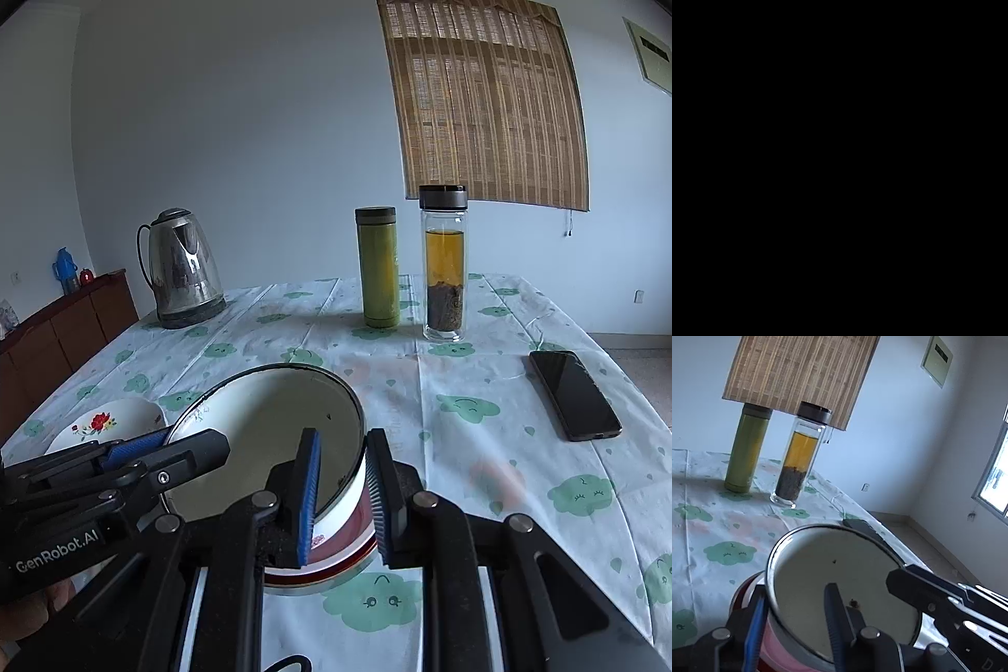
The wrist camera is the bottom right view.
Prompt: Guess how far the spot at pixel <943, 593> is from the lens.
A) 12.0 cm B) 3.7 cm C) 2.1 cm D) 6.7 cm
Response: A)

Prompt: How much distance separates the camera from the spot at pixel <887, 404>?
A) 228.9 cm B) 79.1 cm C) 389.3 cm D) 134.6 cm
Response: A)

Prompt: How long would a straight line from the pink bowl at <781, 658> to the green flask at <748, 450> be?
A) 39.1 cm B) 64.4 cm
Response: A)

Prompt: Find the distance between the pink bowl at <781, 658> and the camera.
A) 5.3 cm B) 2.4 cm C) 1.1 cm D) 11.5 cm
Response: D)

